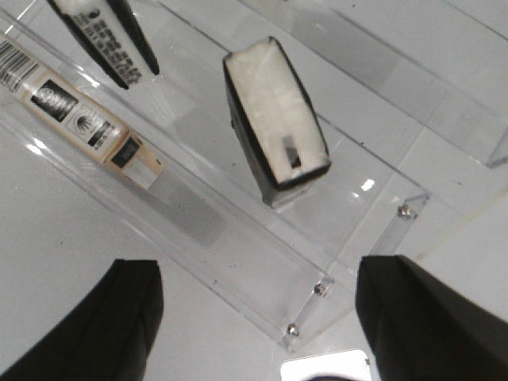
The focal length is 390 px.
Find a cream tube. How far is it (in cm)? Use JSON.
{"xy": [103, 135], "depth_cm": 20.5}
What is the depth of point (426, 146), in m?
0.301
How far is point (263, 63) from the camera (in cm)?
14.6
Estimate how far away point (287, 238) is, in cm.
28.4
